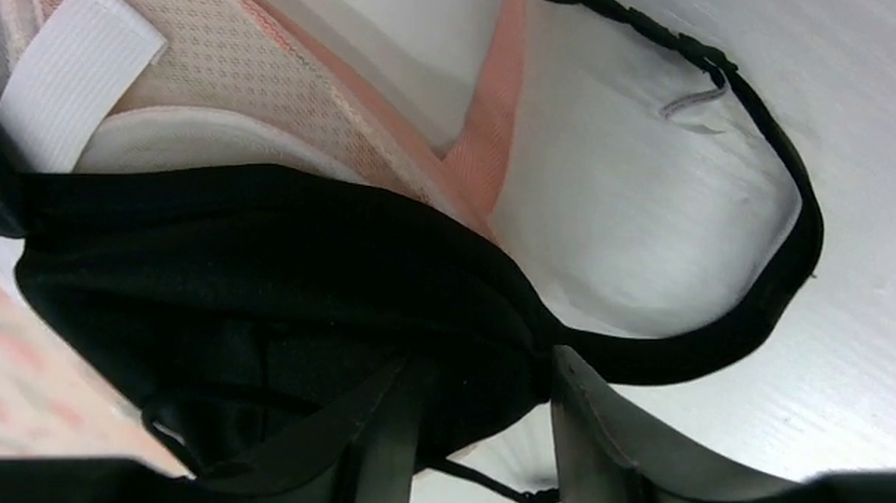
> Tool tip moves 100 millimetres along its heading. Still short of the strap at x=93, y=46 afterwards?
No.
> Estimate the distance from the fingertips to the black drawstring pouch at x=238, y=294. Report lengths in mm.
63
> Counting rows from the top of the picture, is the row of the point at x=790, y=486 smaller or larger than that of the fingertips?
Larger.
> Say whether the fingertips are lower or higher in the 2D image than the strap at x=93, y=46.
Lower.
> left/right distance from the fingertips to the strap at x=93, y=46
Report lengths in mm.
101 to the left
